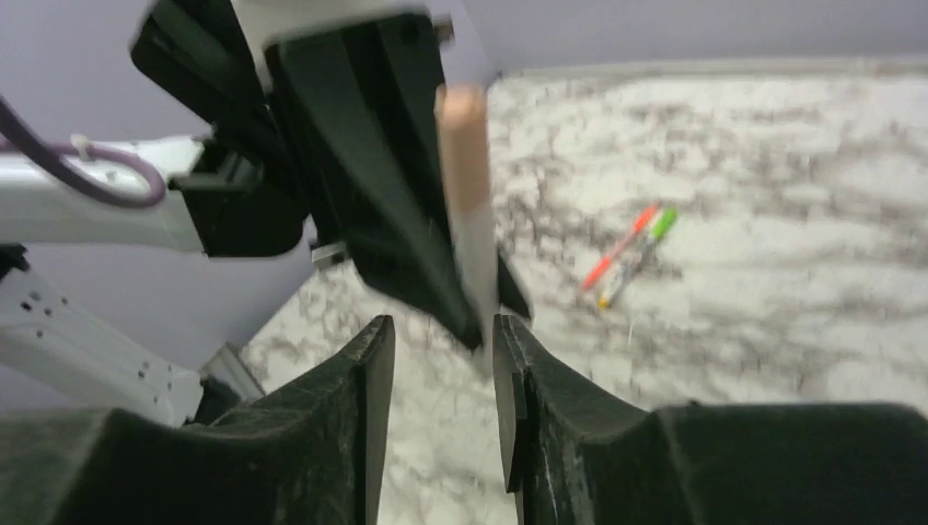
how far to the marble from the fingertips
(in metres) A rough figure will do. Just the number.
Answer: 0.38
